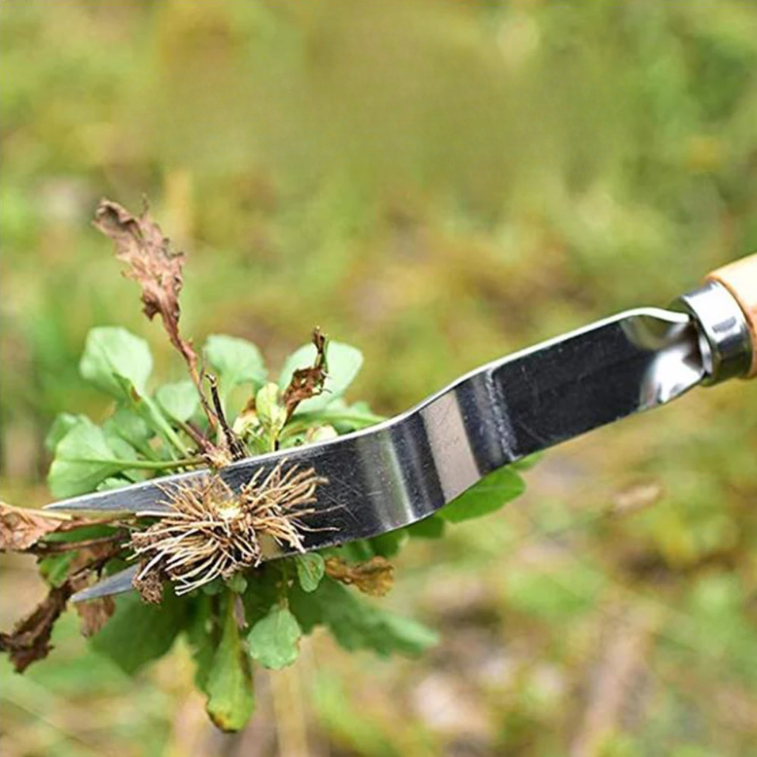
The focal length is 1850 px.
Give an estimate of the overall length of the dried root. Measure in cm. Answer in JSON. Answer: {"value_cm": 4.6}
Need to know how long the brown dried leaf near <148, 267> is before moving on. Measure in cm. Answer in JSON. Answer: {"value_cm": 5.2}
How wide is the thin stem near <146, 463> from the gripper's point of view in cm? Answer in JSON. Answer: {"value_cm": 0.2}
I'm curious how long the curved metal shaft is. Measure in cm. Answer in JSON. Answer: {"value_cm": 16.9}
For a two-finger grasp, how wide is the plant stem near <330, 419> in cm? Answer in JSON. Answer: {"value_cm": 0.3}
Let's figure out how wide the curved metal shaft is. Measure in cm. Answer in JSON. Answer: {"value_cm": 2.4}
How wide does the brown dried leaf near <148, 267> measure in cm? Answer in JSON. Answer: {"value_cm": 1.5}
